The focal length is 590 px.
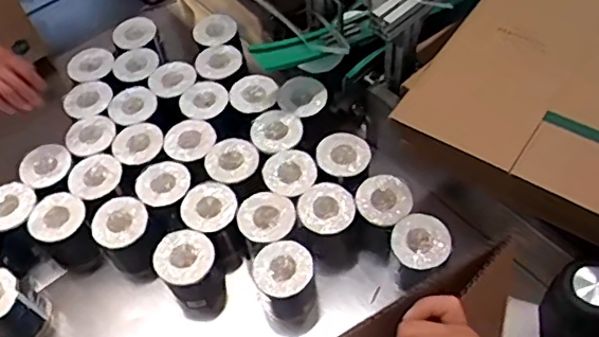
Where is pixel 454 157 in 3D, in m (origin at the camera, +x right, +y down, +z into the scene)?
(0.225, -0.016, 0.862)

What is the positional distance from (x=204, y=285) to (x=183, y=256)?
9.3 cm

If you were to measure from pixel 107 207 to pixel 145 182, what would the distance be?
0.074m

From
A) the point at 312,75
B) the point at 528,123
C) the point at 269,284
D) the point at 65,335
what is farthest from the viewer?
the point at 528,123

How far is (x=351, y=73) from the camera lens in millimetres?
1190

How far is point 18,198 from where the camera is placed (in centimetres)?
102.3

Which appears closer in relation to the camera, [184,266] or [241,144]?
[184,266]

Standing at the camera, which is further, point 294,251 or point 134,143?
point 134,143

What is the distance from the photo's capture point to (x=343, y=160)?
104.5 centimetres

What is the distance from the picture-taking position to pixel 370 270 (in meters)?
1.028

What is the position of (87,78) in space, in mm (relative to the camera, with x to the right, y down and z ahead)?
(-424, -179, 1187)

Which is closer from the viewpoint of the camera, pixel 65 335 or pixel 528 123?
pixel 65 335

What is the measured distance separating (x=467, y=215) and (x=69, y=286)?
0.725 meters

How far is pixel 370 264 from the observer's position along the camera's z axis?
103.3 centimetres

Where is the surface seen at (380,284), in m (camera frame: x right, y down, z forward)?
(0.139, 0.199, 1.019)

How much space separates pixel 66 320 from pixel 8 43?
59.4 cm

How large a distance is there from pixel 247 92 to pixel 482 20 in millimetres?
446

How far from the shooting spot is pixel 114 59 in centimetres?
119.7

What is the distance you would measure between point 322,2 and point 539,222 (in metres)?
0.571

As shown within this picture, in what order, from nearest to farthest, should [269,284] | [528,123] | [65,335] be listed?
[269,284] < [65,335] < [528,123]

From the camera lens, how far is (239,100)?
1133 mm

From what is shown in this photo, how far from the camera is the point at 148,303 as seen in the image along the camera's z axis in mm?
1063

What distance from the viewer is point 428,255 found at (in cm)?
93.0
